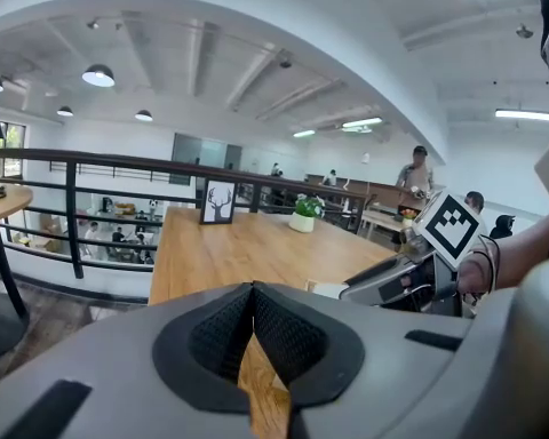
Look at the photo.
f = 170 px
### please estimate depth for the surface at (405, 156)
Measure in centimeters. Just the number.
415

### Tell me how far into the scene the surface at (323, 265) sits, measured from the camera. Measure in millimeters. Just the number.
571

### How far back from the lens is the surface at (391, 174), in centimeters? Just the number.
451

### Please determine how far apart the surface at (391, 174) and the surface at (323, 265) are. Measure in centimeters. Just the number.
528

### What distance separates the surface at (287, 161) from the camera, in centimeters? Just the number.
675

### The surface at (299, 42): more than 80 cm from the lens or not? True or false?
true

